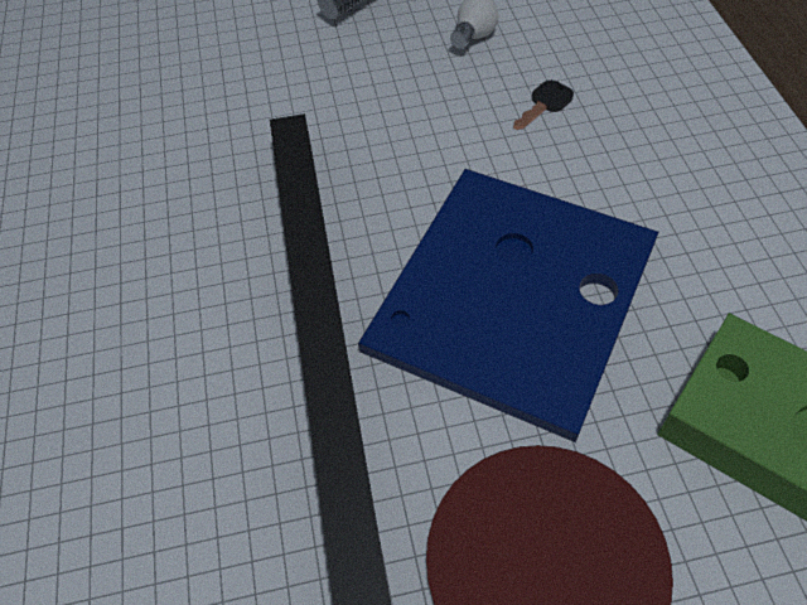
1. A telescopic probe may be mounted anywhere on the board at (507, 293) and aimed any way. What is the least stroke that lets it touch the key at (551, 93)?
roughly 4.7 cm
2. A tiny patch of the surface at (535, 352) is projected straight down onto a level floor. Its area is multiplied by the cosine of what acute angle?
roughly 0 degrees
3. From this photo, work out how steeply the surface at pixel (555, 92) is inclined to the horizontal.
roughly 3 degrees
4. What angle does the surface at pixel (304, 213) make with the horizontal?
roughly 0 degrees
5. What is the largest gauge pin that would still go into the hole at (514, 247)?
roughly 1.9 cm
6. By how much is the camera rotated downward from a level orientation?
roughly 56 degrees
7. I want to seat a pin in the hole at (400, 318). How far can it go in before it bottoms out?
roughly 0.3 cm
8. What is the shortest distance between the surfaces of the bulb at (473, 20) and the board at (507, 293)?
roughly 10.0 cm
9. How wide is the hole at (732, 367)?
roughly 1.3 cm
